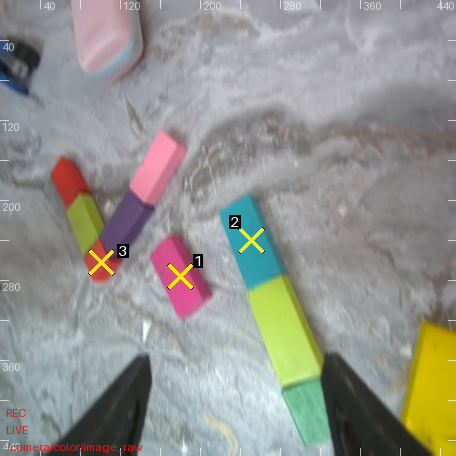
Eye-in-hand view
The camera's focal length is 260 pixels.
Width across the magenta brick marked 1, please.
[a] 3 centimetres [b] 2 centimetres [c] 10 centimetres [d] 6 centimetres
[a]
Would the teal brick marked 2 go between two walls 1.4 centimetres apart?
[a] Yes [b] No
[b]
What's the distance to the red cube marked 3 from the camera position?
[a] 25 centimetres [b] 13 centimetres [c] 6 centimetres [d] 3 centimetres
[a]
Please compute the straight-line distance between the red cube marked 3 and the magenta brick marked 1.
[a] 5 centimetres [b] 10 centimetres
[b]
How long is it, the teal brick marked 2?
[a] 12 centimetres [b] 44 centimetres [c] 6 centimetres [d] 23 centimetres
[c]
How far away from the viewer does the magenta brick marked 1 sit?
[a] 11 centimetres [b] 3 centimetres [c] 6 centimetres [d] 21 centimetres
[d]
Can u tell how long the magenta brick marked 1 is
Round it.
6 centimetres
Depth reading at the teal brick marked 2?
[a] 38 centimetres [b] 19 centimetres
[b]
